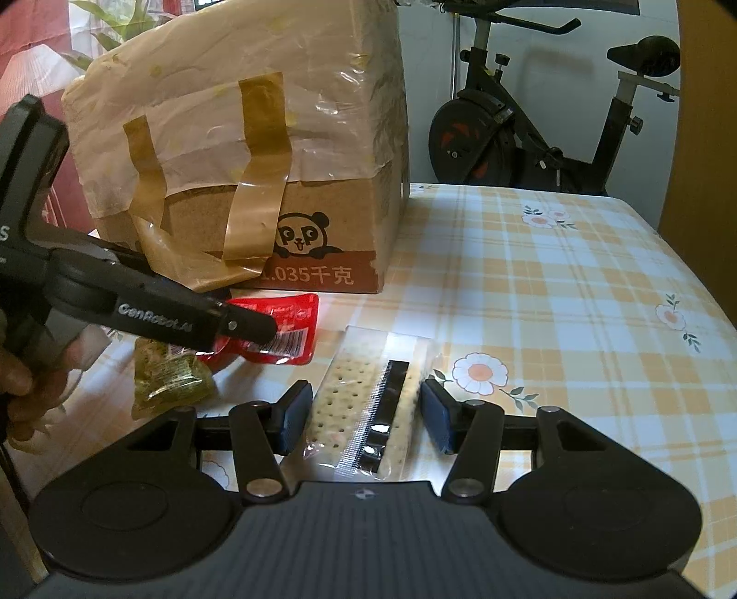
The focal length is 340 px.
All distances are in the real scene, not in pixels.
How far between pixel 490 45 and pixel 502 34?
0.083m

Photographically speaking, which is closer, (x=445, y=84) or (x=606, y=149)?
(x=606, y=149)

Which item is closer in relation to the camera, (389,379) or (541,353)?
(389,379)

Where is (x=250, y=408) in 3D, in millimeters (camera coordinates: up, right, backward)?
(-30, -32, -92)

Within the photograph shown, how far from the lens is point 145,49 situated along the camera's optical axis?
0.465 feet

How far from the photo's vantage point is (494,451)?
0.219 feet

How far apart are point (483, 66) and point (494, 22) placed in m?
0.184

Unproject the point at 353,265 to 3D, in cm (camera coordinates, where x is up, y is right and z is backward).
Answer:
(2.5, -0.7, -22.5)

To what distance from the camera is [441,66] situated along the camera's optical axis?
125.4 cm

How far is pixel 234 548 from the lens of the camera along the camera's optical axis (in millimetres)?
39

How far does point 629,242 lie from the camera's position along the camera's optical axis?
265mm

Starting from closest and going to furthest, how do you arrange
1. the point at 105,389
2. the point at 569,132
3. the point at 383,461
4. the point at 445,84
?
the point at 383,461
the point at 105,389
the point at 569,132
the point at 445,84

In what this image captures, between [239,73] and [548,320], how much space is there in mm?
239

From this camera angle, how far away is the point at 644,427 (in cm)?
12.0

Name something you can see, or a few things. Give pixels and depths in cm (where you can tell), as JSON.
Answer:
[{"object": "yellow-green snack pouch", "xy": [170, 376], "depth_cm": 16.0}, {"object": "tabletop", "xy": [552, 286], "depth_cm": 22.1}, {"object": "cracker pack", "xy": [368, 406], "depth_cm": 12.6}, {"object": "cardboard box", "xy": [322, 221], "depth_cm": 20.9}, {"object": "red snack packet", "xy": [281, 336]}]

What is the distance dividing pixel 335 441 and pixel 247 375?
0.094 meters

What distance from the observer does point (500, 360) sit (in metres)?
0.175

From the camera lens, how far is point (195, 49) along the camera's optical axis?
144 mm
